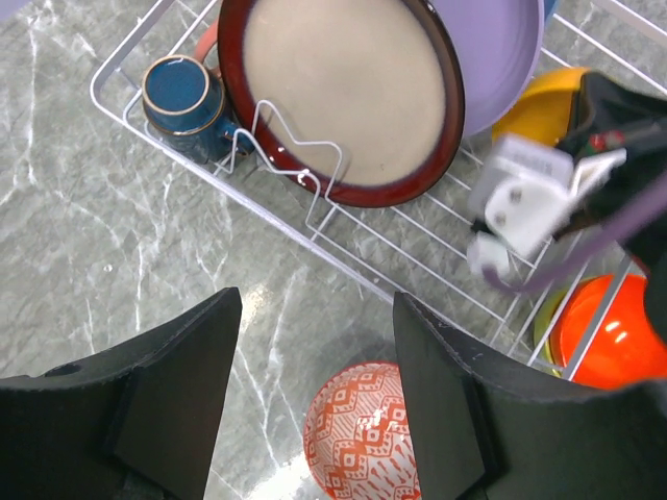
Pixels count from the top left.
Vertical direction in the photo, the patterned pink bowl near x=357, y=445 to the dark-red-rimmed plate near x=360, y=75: up.
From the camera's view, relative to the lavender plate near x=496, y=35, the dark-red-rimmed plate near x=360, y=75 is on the left.
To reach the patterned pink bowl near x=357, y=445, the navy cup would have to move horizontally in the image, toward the right.
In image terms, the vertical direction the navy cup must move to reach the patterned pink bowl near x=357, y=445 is down.
